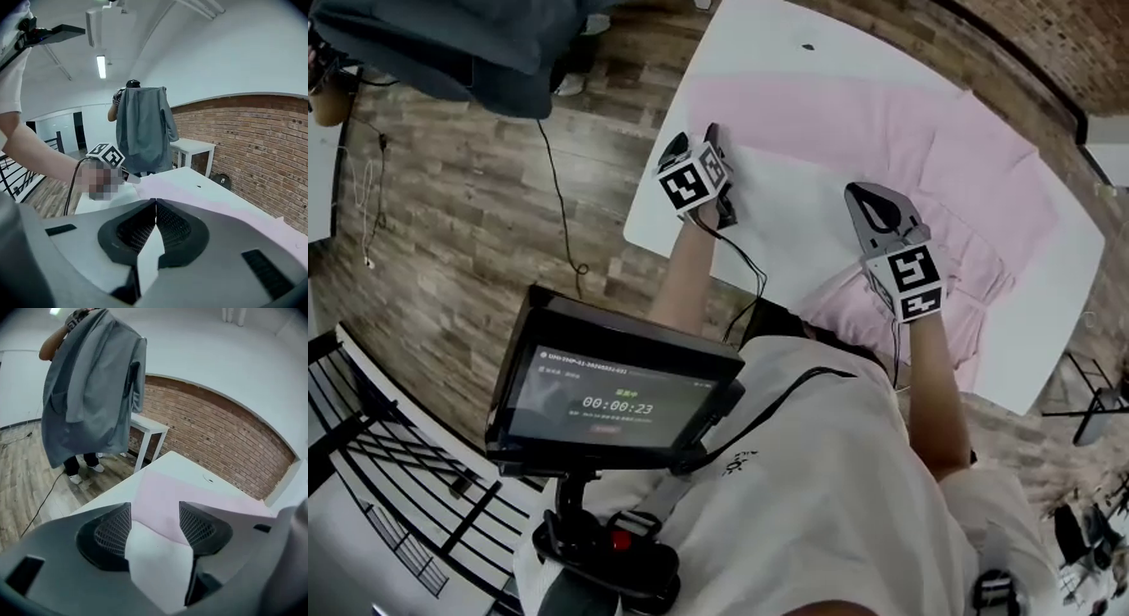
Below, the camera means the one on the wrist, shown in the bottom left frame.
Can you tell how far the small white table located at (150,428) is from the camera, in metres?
0.797
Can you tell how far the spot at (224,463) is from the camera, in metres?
1.081
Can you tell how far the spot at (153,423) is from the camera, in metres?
1.046
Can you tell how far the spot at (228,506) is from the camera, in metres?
0.190
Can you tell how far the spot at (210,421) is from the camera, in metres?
0.995
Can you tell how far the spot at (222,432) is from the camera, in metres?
0.976
